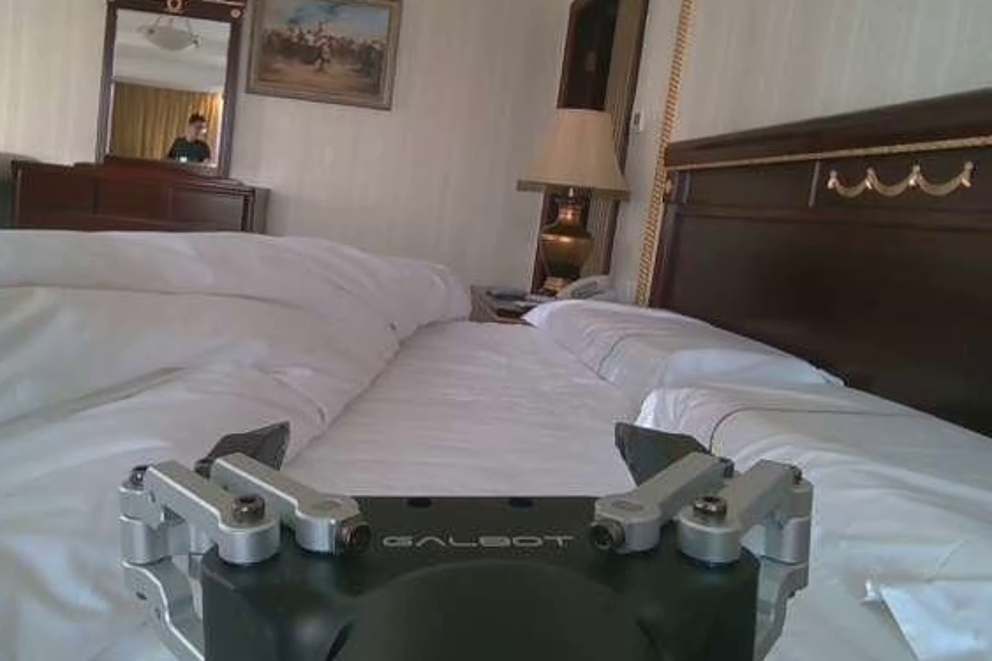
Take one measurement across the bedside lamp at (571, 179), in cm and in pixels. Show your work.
Real size ≈ 57.3 cm
Edges: (557, 112), (588, 259)
Apparent size = √((588 − 557)² + (259 − 112)²) = 150 px
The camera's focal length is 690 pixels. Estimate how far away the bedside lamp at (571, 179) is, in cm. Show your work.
Distance = focal length × real size ÷ apparent size = 690 × 57.3 ÷ 150 = 263.6 cm
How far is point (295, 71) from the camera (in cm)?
373.4
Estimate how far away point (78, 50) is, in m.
3.639
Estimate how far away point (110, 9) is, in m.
3.571
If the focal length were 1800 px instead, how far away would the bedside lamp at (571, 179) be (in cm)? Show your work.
Distance = focal length × real size ÷ apparent size = 1800 × 57.3 ÷ 150 = 687.6 cm
